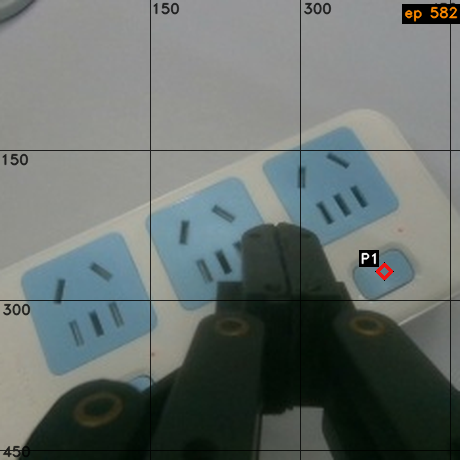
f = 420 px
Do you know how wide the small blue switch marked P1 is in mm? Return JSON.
{"value_mm": 11}
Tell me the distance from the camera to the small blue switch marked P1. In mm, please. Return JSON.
{"value_mm": 126}
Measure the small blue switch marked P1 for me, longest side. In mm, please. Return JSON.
{"value_mm": 19}
